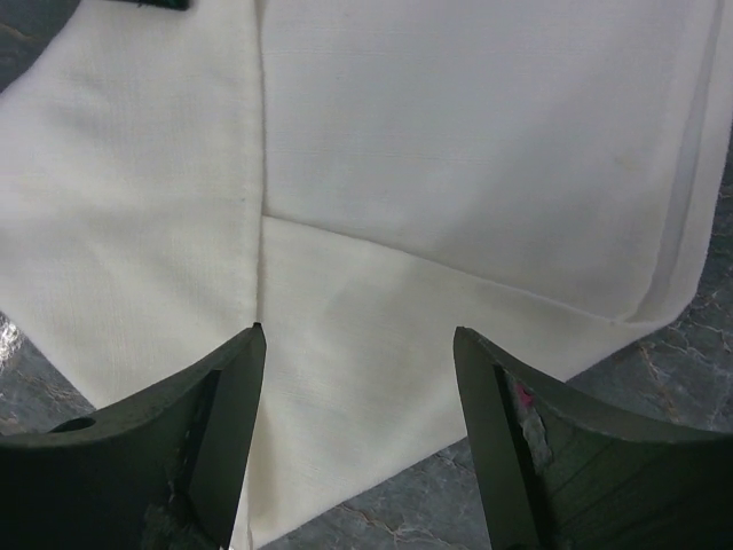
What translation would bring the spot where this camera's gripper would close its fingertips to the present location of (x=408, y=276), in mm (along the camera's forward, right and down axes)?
(37, 20, -21)

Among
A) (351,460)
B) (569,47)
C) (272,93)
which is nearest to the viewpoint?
(569,47)

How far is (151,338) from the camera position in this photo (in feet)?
0.70

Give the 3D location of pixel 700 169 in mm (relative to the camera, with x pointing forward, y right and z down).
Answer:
(160, 121, -39)

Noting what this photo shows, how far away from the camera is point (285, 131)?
0.18 m

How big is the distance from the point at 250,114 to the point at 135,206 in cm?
6.9

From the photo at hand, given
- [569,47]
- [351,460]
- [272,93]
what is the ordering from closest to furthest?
[569,47]
[272,93]
[351,460]

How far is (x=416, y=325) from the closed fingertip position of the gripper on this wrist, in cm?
4.7

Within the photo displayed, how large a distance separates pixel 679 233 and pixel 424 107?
0.350 ft

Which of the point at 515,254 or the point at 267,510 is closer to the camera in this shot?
the point at 515,254

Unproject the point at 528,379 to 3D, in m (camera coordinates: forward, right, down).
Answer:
(0.097, 0.036, 0.023)

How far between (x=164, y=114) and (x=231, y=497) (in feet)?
0.52

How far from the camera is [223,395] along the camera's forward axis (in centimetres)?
10.7

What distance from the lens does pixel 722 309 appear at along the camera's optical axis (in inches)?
6.60

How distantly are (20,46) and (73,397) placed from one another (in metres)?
0.17

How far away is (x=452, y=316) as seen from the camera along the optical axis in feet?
0.61

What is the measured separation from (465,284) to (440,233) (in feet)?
0.08

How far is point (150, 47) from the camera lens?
0.615 ft

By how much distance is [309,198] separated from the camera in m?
0.19

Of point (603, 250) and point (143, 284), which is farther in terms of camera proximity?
point (143, 284)

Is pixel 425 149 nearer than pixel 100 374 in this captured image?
Yes

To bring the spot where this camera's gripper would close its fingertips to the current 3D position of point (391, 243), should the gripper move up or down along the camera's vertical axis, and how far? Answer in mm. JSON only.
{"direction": "up", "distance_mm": 34}

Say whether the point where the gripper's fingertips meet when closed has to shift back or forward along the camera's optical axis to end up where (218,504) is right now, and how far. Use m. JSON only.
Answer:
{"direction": "back", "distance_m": 0.046}

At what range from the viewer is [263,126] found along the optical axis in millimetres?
185

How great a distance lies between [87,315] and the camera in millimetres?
219

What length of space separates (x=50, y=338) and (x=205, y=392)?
7.11 inches

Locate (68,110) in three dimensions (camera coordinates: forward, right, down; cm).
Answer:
(20.0, -13.4, -7.5)
